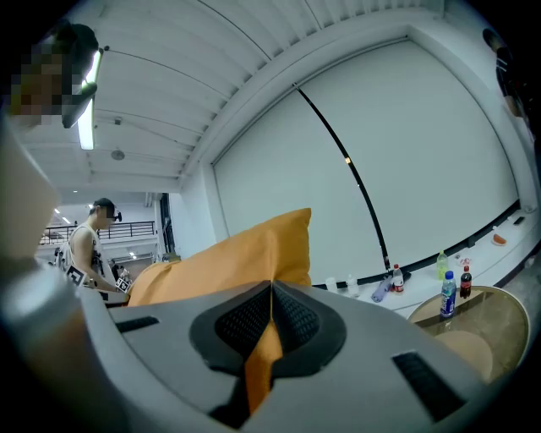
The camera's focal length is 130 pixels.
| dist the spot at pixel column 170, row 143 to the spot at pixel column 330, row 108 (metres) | 2.26 |
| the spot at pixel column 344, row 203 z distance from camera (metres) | 0.93 |
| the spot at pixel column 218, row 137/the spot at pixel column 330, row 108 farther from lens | spot at pixel column 218, row 137 |
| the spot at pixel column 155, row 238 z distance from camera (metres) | 4.56 |
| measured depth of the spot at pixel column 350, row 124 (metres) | 0.83 |
